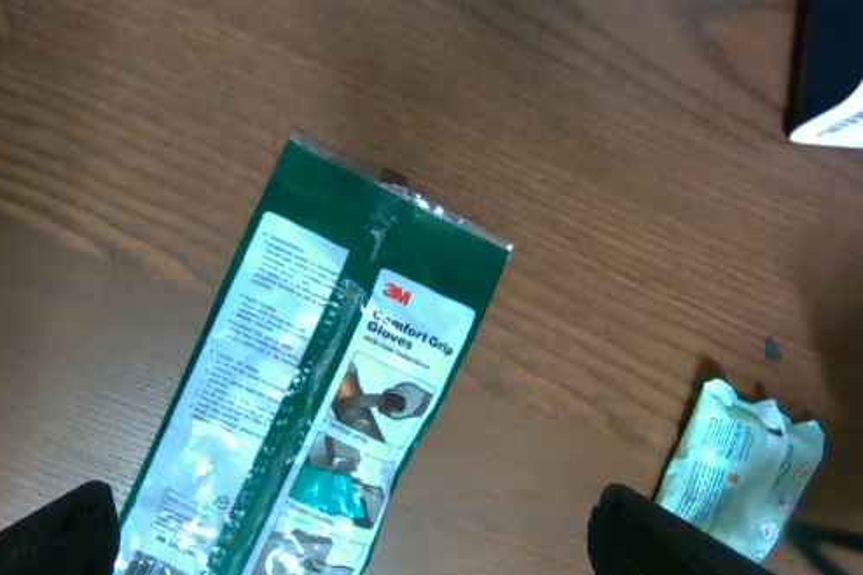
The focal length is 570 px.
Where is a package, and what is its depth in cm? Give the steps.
Location: (310, 436)
Opposite edges: (183, 374), (399, 474)
Size in pixels = sqrt((399 - 183)^2 + (474 - 374)^2) = 238 px
Real size ≈ 12.9 cm
Distance from the camera = focal length * real size / size in pixels = 570 * 12.9 / 238 = 30.9 cm
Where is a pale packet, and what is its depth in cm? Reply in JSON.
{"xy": [739, 464], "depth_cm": 33.7}
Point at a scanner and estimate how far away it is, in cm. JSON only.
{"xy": [853, 88], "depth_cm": 28.8}
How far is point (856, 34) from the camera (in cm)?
29.1
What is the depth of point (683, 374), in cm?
33.7
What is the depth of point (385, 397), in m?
0.31
